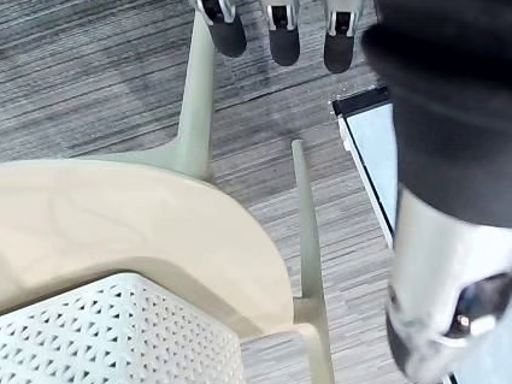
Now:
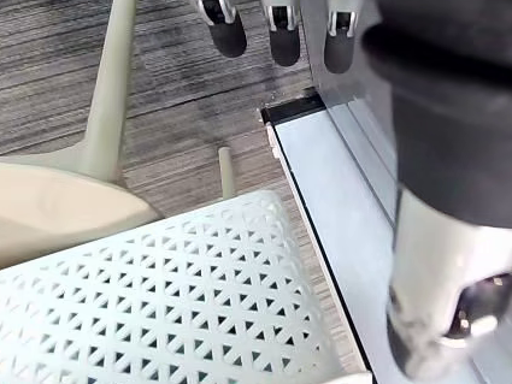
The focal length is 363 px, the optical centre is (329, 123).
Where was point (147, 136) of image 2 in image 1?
[227, 129]
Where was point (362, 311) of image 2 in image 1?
hidden
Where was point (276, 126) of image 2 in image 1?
[347, 119]
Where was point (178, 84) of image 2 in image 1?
[255, 79]
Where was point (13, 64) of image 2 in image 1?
[112, 64]
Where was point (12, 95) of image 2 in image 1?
[112, 93]
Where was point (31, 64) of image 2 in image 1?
[127, 64]
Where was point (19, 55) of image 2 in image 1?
[117, 56]
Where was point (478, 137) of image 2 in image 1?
on the gripper
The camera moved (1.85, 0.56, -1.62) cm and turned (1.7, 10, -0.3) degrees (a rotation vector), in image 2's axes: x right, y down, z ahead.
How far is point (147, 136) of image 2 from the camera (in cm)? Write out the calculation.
In image 1: (227, 129)
Lens distortion: small
Corrected for the turn = (227, 129) rotated by (-1.7, -10, 0.3) degrees = (154, 140)
Parallax in x = 154 − 147 = 7 px, too small to triangulate
Estimated depth ≈ 65.1 cm
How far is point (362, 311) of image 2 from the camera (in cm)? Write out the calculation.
In image 1: hidden, so can't triangulate
Estimated depth ≈ 45.0 cm
